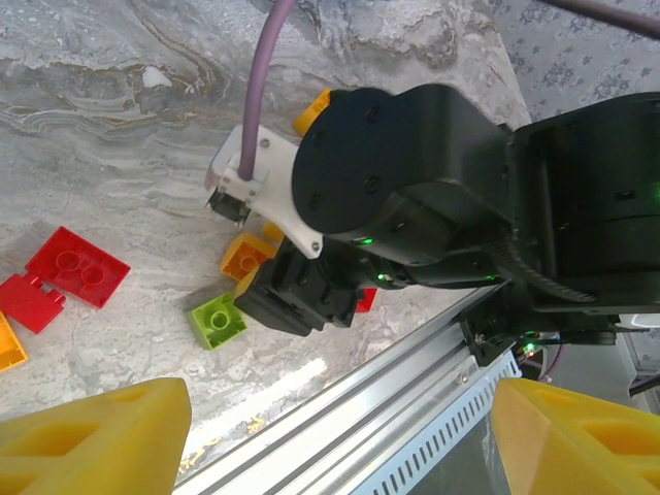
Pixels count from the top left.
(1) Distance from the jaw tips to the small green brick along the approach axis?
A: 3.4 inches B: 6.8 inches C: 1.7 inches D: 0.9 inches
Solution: B: 6.8 inches
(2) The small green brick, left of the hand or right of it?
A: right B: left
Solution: B: left
